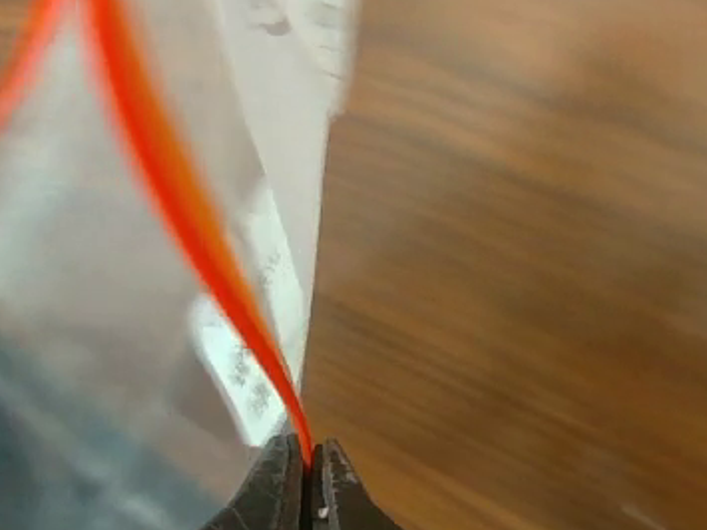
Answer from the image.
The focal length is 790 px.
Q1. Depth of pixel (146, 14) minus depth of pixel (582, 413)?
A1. 0.091 m farther.

